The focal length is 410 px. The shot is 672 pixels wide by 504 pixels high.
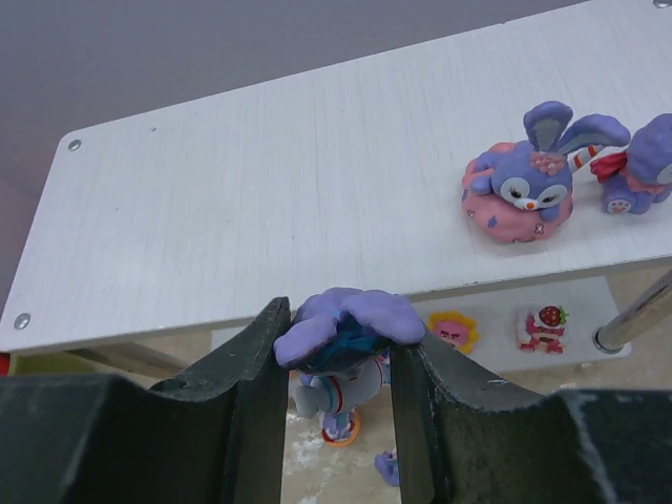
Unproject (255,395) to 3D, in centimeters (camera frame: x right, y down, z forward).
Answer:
(-1.7, 2.7, 8.1)

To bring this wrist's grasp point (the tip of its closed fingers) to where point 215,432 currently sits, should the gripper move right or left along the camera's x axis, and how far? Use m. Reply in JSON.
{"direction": "left", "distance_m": 0.016}

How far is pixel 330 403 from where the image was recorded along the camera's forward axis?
15.1 cm

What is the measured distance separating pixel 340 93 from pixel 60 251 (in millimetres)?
239

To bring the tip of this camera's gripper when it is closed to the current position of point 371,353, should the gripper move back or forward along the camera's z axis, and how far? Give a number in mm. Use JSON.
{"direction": "back", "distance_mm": 22}

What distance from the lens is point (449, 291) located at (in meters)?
0.23

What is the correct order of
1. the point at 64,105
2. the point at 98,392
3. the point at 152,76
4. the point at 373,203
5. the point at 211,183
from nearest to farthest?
1. the point at 98,392
2. the point at 373,203
3. the point at 211,183
4. the point at 152,76
5. the point at 64,105

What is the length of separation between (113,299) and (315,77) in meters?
0.22

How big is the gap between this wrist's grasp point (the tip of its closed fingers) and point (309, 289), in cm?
9.5

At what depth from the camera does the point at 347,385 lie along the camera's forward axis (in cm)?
14.9

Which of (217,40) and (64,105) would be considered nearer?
(217,40)

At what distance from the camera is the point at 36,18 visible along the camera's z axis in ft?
1.70

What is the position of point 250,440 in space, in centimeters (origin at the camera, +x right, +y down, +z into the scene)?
(-1.8, 3.4, 7.7)

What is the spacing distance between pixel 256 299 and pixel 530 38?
259 mm

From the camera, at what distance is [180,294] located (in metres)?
0.26

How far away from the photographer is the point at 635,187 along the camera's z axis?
20.1cm

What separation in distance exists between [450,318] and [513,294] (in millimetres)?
104

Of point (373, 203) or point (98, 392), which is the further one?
point (373, 203)

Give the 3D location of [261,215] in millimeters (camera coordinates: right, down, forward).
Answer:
(-55, -28, 274)

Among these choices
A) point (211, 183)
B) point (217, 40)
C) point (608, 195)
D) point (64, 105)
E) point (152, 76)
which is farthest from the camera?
point (64, 105)

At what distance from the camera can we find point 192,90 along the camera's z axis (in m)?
0.63

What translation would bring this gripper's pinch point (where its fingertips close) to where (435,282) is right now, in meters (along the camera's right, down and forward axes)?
(0.051, -0.004, 0.077)

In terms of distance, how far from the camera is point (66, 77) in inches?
23.44

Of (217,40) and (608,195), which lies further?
(217,40)

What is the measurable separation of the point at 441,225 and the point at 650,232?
0.11m

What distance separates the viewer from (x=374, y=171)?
268mm

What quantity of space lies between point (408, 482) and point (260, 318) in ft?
0.19
